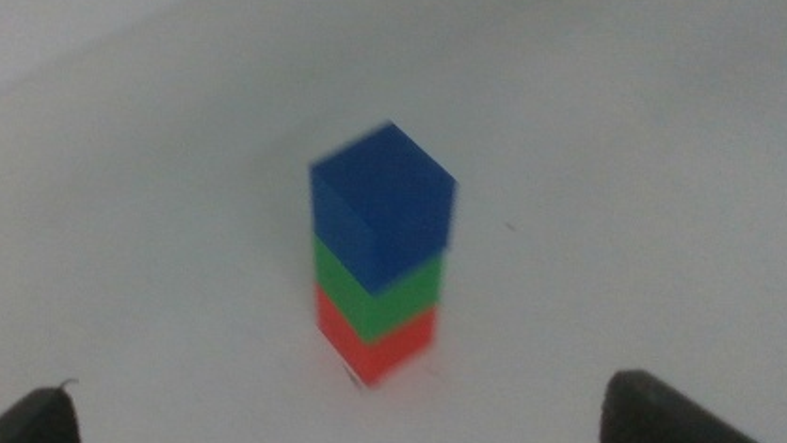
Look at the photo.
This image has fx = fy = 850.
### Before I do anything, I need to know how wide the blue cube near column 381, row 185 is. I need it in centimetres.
7.0 cm

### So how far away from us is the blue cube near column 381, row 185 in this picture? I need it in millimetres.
396 mm

